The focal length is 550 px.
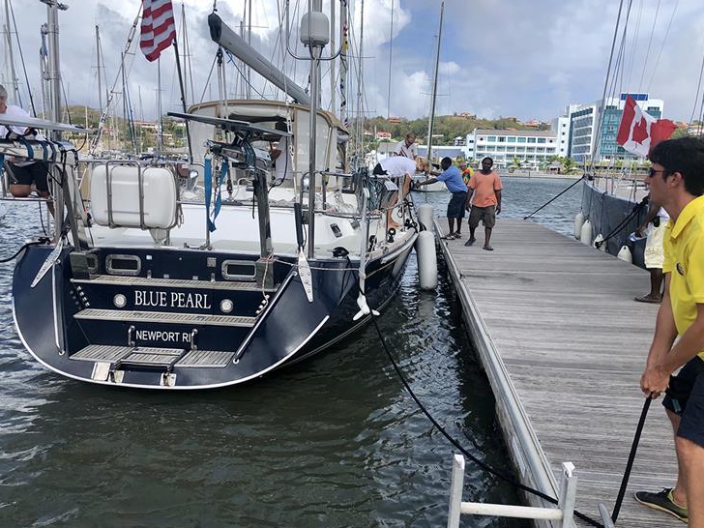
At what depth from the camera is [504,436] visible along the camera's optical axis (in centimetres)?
460

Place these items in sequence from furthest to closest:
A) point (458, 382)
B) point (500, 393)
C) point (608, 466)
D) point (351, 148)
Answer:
point (351, 148), point (458, 382), point (500, 393), point (608, 466)

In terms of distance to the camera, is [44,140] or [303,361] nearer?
[44,140]

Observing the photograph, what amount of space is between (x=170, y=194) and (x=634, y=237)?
787 centimetres

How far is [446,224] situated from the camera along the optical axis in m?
16.8

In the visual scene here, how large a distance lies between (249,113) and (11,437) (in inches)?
196

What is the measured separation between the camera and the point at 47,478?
168 inches

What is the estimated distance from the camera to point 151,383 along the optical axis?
4999 mm

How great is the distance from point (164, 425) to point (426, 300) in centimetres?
656

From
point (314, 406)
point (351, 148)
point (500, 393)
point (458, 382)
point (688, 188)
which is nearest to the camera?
point (688, 188)

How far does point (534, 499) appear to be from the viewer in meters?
3.36

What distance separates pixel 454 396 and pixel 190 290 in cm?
314

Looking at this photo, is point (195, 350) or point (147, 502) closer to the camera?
point (147, 502)

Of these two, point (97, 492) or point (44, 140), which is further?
point (44, 140)

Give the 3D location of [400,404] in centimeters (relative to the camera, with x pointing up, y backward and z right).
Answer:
(-149, -586, 52)

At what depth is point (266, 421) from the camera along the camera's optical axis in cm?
526

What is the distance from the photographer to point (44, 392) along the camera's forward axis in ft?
18.8

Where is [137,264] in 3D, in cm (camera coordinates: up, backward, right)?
(0, -553, -213)

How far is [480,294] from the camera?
25.9ft

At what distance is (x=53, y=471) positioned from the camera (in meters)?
4.34

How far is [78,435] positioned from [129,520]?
139 cm

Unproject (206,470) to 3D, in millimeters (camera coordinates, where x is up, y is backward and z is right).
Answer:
(-1648, -4420, -1162)

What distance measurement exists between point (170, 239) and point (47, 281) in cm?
133
